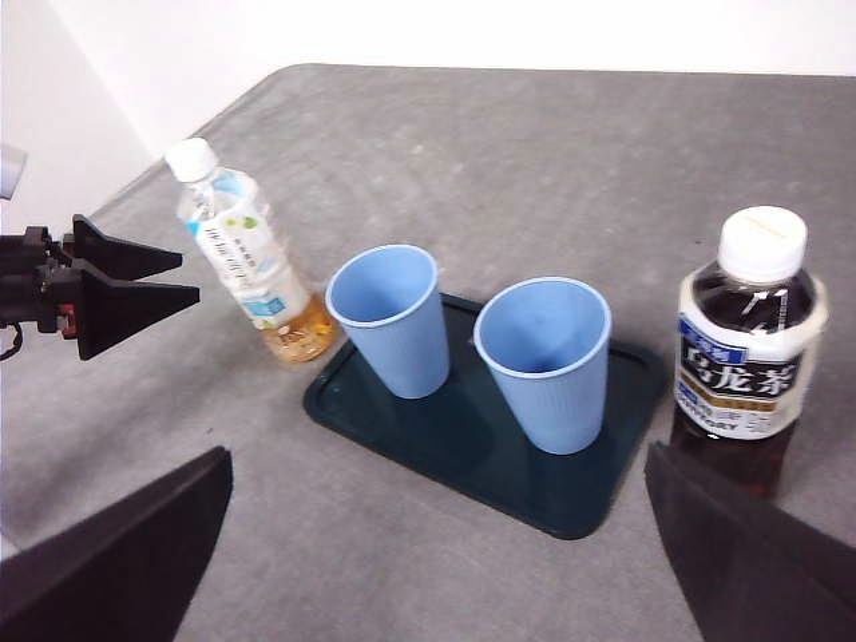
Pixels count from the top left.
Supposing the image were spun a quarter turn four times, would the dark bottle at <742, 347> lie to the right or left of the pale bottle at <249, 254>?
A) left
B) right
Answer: B) right
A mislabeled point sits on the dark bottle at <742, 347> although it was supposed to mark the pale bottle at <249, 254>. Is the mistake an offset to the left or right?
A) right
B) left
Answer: A) right
